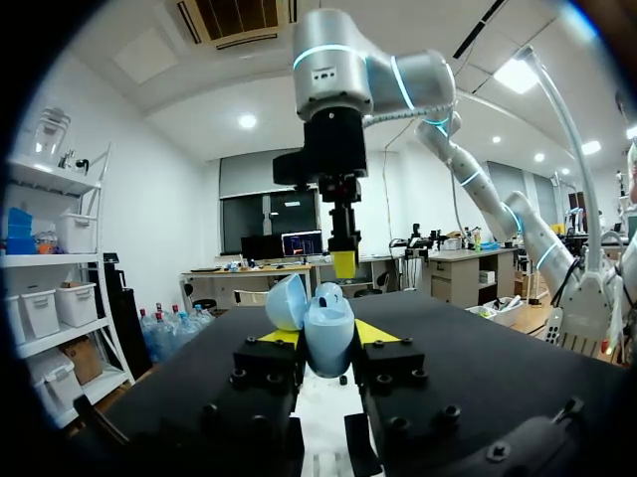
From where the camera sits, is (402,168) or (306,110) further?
(402,168)

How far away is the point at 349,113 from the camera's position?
0.647ft

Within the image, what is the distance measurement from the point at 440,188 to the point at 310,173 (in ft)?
10.531

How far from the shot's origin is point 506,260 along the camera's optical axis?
5.102ft

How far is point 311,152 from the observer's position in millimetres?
208

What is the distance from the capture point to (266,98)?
5.528ft

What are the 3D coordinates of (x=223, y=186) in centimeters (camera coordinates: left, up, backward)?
(163.9, 88.2, -290.8)

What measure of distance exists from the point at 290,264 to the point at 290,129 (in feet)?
5.615

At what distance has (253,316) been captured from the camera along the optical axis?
1.887ft

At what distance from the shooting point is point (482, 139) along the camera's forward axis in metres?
2.323

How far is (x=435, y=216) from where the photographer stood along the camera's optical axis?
2786mm

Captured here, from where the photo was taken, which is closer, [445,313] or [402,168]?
[445,313]

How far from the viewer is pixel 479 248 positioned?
1.823 metres

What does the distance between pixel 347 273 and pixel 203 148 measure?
3.117 m

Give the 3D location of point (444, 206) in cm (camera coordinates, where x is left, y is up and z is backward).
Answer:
(-175.8, 55.2, -279.6)

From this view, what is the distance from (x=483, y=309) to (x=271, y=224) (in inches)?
111.32

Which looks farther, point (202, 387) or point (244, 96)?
point (244, 96)

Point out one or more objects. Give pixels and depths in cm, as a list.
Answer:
- case [328, 337]: 9.1 cm
